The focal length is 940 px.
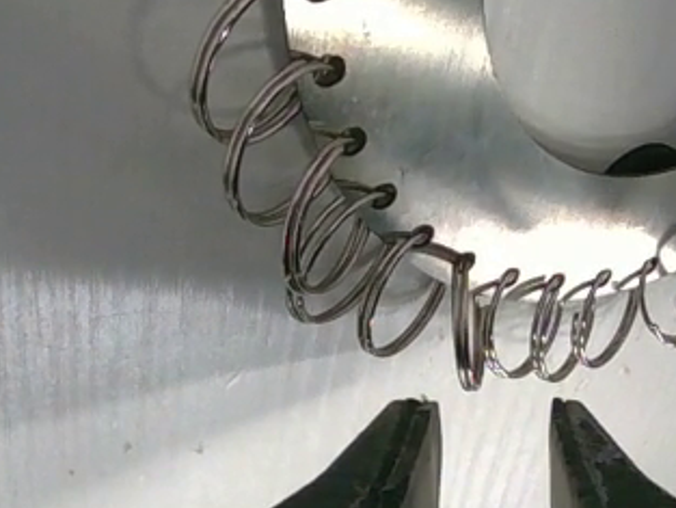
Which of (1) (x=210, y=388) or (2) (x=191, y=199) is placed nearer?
(2) (x=191, y=199)

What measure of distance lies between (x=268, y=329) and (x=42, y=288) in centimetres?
3.5

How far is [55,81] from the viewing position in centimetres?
11.1

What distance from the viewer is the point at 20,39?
0.107 meters

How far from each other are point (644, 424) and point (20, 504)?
5.73 inches

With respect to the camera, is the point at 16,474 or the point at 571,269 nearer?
the point at 16,474

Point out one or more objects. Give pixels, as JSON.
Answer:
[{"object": "flat metal ring", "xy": [426, 178]}]

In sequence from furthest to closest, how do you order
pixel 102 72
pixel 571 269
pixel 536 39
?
pixel 571 269
pixel 536 39
pixel 102 72

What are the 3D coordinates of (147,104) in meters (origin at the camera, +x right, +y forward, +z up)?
(-0.021, 0.117, 0.017)

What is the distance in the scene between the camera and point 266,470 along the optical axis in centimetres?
17.0

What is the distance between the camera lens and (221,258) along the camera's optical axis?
136 millimetres

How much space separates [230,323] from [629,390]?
10.9 centimetres

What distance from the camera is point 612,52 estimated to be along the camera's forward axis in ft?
0.465

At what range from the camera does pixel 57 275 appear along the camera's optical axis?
0.126 metres

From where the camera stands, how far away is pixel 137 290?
0.133m

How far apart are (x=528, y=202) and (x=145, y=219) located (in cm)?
6.1

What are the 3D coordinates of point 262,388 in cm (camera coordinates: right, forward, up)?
(-1.1, 15.6, -2.2)

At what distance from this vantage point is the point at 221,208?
131mm
